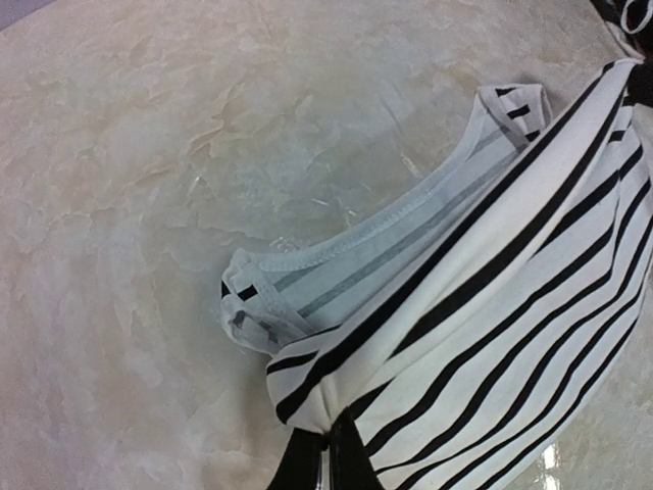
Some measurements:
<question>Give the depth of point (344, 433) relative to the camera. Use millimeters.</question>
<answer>71 millimeters</answer>
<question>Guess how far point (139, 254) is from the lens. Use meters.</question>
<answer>0.173 meters</answer>
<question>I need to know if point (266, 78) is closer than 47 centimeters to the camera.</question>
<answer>Yes</answer>
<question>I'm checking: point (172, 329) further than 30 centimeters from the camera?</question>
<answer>No</answer>
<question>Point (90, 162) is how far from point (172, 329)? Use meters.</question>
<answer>0.117 meters</answer>
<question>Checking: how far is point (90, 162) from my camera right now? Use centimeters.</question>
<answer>18.1 centimeters</answer>
